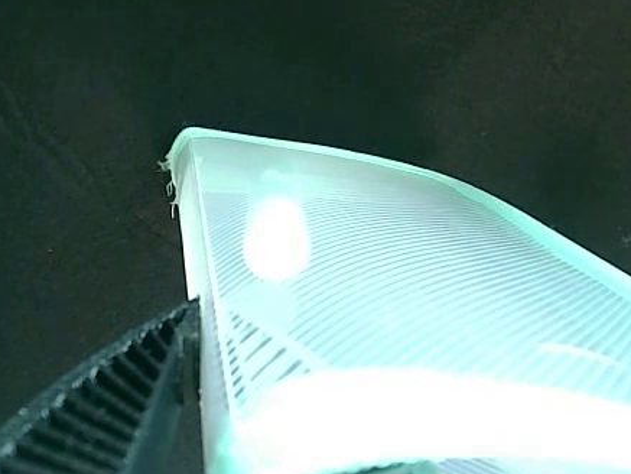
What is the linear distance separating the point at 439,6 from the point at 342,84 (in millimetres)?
63

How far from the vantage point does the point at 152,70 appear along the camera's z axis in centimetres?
27.5

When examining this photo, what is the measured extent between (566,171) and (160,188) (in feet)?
0.610

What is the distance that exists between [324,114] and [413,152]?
44mm

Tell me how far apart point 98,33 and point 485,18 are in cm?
17.9

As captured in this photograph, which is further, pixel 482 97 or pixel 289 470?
pixel 482 97

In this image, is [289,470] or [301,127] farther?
[301,127]

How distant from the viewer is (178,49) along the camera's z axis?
0.278 meters

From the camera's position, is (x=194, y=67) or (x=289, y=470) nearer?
(x=289, y=470)

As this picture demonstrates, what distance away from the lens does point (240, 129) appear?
28.1 centimetres

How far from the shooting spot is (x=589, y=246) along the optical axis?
309mm

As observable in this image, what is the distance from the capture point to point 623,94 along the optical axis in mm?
324

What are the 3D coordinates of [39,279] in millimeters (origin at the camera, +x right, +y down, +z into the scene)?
(-112, 17, 259)

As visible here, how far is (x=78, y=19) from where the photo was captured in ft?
0.890

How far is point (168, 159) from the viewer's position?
0.897 feet

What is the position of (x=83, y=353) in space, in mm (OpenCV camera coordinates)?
(-94, 47, 260)

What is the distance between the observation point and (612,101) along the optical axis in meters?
0.322

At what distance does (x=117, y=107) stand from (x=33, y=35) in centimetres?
4.6

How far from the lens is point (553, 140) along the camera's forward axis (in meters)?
0.313

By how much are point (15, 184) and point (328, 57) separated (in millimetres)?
146

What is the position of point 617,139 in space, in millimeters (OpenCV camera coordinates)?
(142, -46, 320)
